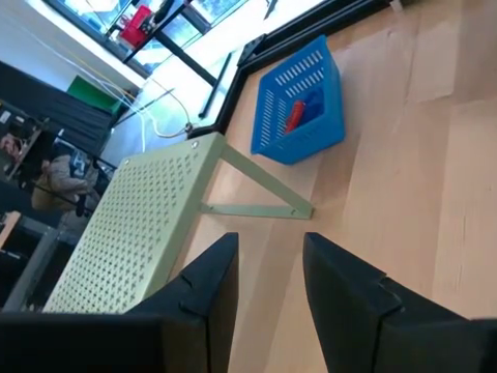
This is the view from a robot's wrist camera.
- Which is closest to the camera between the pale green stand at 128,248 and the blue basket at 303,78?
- the pale green stand
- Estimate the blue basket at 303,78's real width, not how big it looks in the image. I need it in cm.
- 12.0 cm
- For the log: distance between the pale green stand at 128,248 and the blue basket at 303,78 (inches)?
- 13.5 in
